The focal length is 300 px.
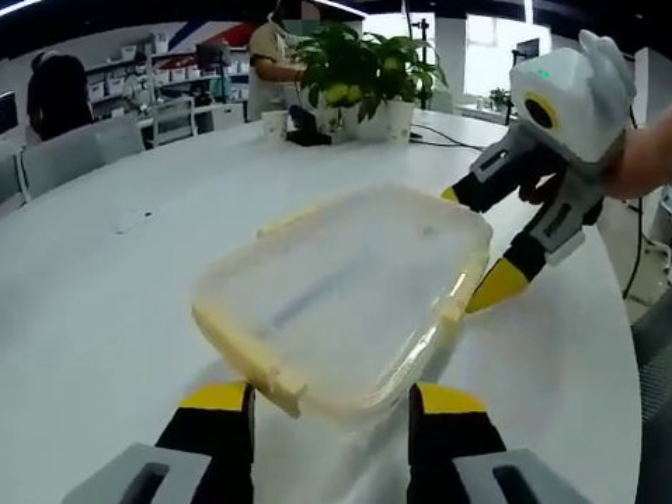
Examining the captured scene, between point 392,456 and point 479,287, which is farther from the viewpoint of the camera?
point 479,287

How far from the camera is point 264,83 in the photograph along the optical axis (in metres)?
1.34

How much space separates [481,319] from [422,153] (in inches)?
20.36

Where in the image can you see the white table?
(59, 322)

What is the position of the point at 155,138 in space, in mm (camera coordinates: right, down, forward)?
(-1749, -1097, 2335)

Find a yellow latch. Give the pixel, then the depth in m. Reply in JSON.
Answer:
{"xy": [281, 386], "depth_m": 0.089}

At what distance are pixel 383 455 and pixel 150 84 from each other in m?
4.87

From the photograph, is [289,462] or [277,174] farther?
[277,174]

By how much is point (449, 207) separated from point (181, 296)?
0.740 feet

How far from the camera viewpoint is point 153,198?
416 mm

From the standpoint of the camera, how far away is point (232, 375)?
0.17 m

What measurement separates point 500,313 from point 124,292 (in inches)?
12.97

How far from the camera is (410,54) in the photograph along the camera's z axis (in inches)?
22.80

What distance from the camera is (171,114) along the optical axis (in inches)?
94.05

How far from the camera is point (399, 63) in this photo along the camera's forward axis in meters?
0.58

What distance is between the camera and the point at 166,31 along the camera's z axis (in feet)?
12.07

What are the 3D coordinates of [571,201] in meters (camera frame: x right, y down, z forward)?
(0.153, -0.032, 0.146)

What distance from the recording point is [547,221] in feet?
0.51

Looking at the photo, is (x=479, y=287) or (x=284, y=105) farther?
(x=284, y=105)
